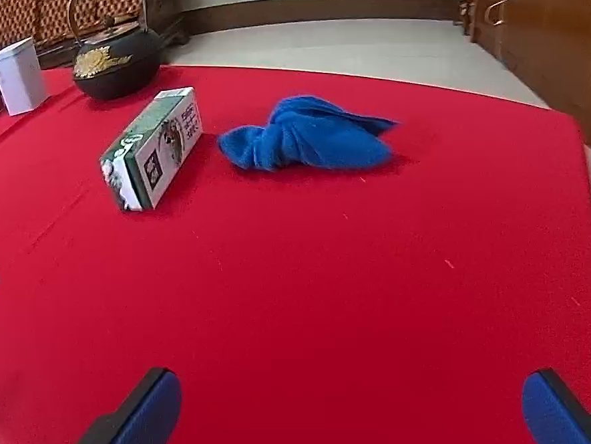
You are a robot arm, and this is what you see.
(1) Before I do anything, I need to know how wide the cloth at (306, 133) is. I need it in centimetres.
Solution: 5.7 cm
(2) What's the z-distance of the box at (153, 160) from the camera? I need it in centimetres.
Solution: About 30.2 cm from the camera.
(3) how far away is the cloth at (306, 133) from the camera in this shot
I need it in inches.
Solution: I'd estimate 12.0 in.
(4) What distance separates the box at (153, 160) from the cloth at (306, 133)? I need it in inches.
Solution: Best guess: 5.1 in.
